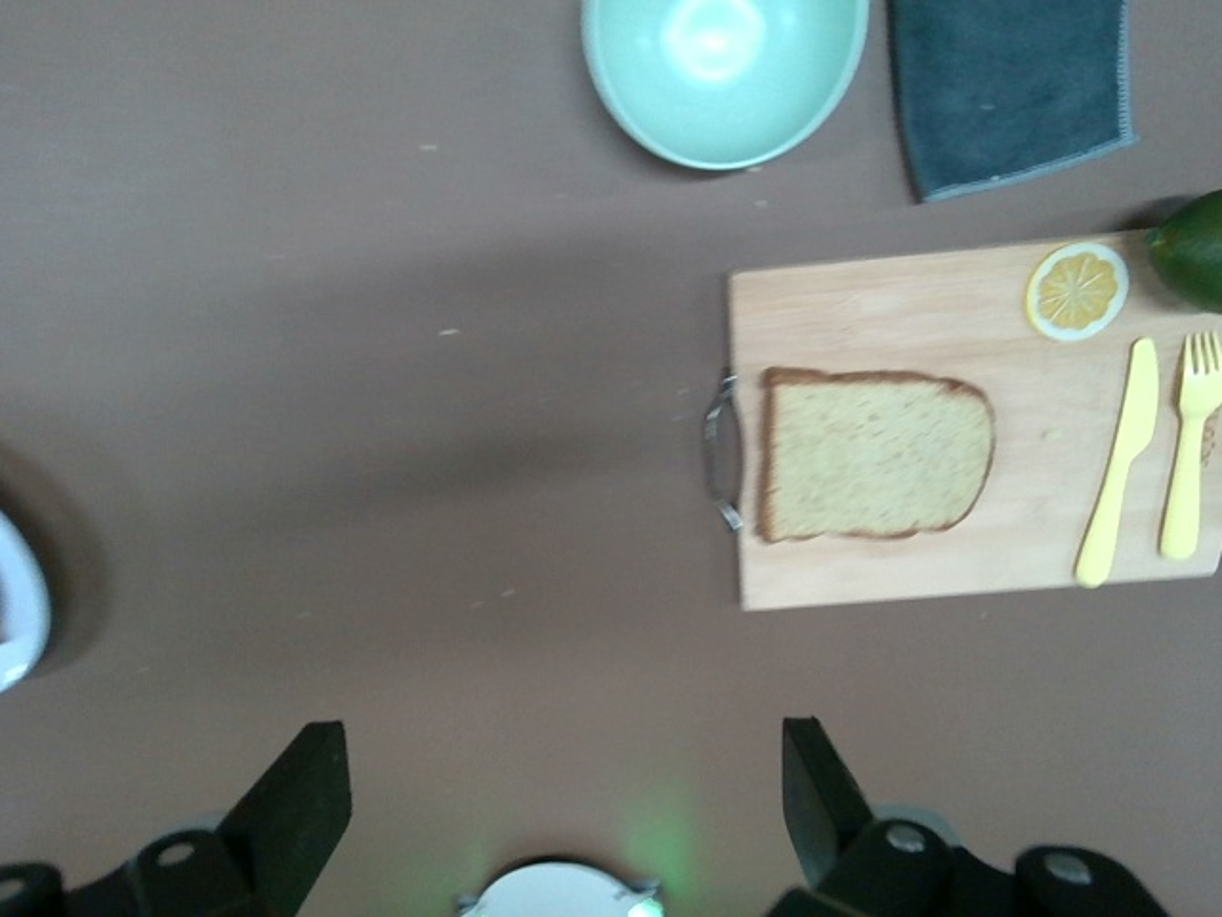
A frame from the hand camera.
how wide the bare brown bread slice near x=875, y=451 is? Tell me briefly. Best guess: 15.1cm.
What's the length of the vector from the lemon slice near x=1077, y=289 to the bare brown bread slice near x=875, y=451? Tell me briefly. 15.0cm
